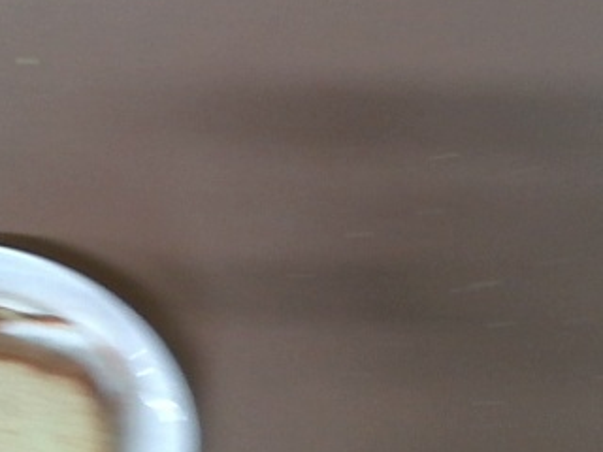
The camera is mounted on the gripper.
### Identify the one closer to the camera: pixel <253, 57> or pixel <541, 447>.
Pixel <253, 57>

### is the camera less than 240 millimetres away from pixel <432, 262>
No

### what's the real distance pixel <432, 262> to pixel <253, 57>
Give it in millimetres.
~142 millimetres

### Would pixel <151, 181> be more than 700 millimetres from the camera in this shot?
No

